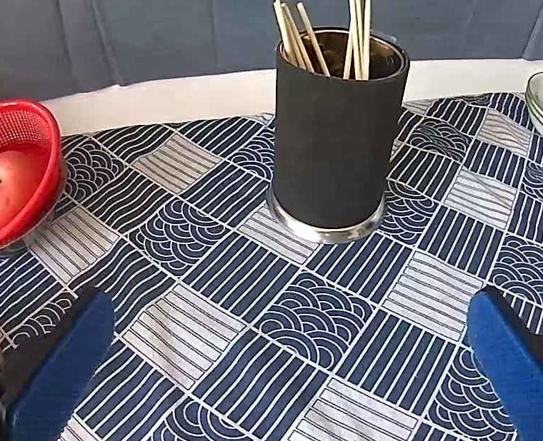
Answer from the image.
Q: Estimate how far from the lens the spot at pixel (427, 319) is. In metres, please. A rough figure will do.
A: 0.35 m
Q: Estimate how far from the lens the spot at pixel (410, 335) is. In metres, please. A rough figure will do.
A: 0.34 m
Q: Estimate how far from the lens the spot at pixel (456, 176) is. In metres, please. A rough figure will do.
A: 0.47 m
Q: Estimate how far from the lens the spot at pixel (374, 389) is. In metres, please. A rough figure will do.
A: 0.31 m
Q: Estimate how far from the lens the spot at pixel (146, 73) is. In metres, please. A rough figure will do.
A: 0.58 m
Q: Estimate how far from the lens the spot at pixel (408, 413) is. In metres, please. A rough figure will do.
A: 0.29 m
